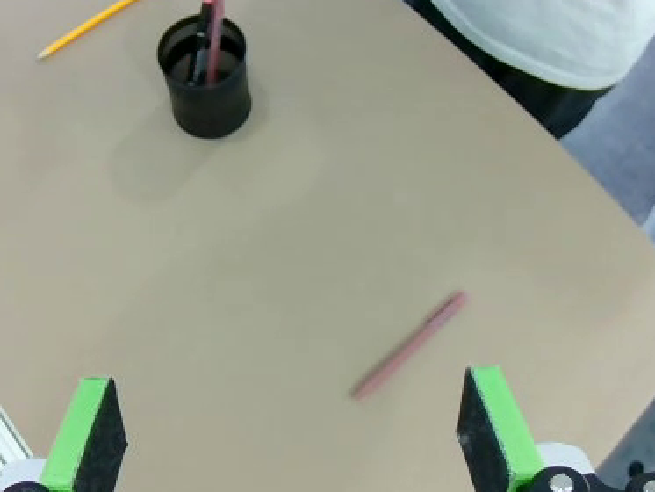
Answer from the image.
the surface at (86, 183) to the surface at (301, 301) straight line (inches): 9.6
Distance (the surface at (617, 250), the surface at (583, 234)) (inches): 1.6
sensor-to-surface at (381, 246) distance (inches): 23.8
the surface at (503, 111)–the surface at (482, 155) distance (inches): 2.4
lens-to-surface at (482, 155) distance (inches): 25.2
sensor-to-surface at (86, 183) distance (inches): 23.9
camera-to-surface at (503, 111) distance (inches): 25.9
